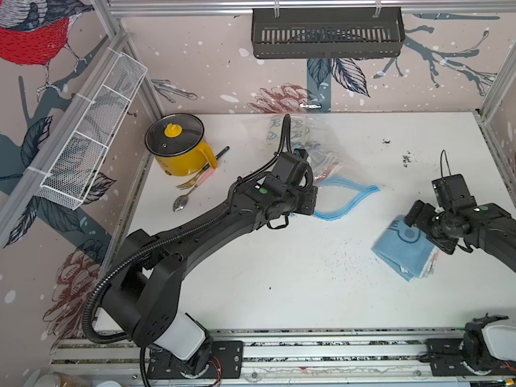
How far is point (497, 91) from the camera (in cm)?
117.7
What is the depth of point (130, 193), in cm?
108.6
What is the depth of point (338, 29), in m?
1.074
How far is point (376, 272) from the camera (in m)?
0.874
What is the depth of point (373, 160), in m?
1.108
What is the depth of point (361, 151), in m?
1.161
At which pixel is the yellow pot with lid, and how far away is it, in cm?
(178, 146), 98.3 cm
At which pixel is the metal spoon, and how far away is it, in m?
(180, 202), 1.009 m
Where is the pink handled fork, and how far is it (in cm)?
(184, 194), 101.7 cm
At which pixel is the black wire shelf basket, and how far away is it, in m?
(279, 33), 0.956 m
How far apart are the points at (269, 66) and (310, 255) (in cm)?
61.2
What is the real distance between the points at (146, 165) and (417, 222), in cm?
88.5
